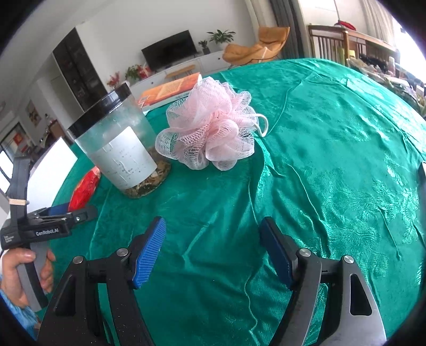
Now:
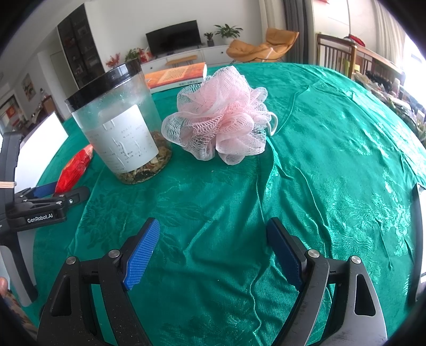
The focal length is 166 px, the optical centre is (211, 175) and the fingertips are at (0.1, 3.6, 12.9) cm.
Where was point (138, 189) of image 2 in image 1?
[142, 201]
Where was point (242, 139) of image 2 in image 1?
[230, 144]
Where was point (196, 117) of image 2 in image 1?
[184, 130]
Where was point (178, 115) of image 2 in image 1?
[167, 131]
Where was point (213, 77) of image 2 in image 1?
[194, 90]
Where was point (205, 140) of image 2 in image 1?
[195, 151]
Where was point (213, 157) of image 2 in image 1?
[207, 165]
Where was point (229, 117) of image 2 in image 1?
[215, 126]
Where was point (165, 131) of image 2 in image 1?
[158, 147]
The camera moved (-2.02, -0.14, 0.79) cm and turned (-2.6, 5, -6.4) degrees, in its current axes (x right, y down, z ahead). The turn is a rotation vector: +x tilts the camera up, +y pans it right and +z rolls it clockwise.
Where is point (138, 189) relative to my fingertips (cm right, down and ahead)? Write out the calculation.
Same point in image 1: (142, 201)
Lens distortion: small
With the camera's turn undone = (142, 201) rotated by (2.6, -5, 6.4) degrees = (123, 185)
Parallax in x = 123 - 138 = -15 px
Pixels from centre = 123 - 211 = -88 px
Depth = (focal length × move right - pixels from centre × move ahead) / parallax = (166 × (-2.02) - (-88) × 0.79) / (-15) = (-335.32 - (-69.52)) / (-15) = -265.8 / (-15) = 17.7 cm
Right of the camera ≈ -8.3 cm
Down from the camera ≈ 1.5 cm
Offset = (right, down, depth) - fingertips = (-8.3, 1.5, 17.7) - (0.1, 3.6, 12.9) = (-8.4, -2.1, 4.8) cm
Between the fingers? no
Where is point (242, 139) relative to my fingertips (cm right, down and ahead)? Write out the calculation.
Same point in image 1: (230, 144)
Lens distortion: small
With the camera's turn undone = (230, 144) rotated by (2.6, -5, 6.4) degrees = (219, 138)
Parallax in x = 219 - 242 = -23 px
Pixels from centre = 219 - 211 = 8 px
Depth = (focal length × move right - pixels from centre × move ahead) / parallax = (166 × (-2.02) - 8 × 0.79) / (-23) = (-335.32 - 6.32) / (-23) = -341.64 / (-23) = 14.9 cm
Right of the camera ≈ 2.9 cm
Down from the camera ≈ -3.3 cm
Offset = (right, down, depth) - fingertips = (2.9, -3.3, 14.9) - (0.1, 3.6, 12.9) = (2.8, -6.9, 2.0) cm
Between the fingers? no
